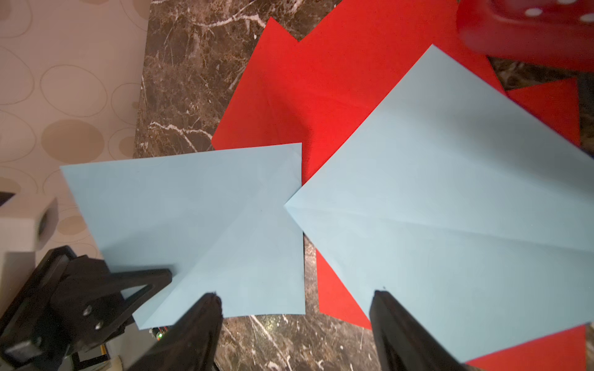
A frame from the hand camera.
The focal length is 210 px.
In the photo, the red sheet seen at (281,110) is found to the left of the gripper.
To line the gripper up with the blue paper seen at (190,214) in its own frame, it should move 9.8 centimetres to the left and 2.0 centimetres down.
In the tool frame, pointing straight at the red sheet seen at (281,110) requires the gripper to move up.
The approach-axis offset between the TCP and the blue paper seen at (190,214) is 9.6 centimetres.
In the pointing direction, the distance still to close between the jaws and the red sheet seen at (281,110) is 20.4 centimetres.
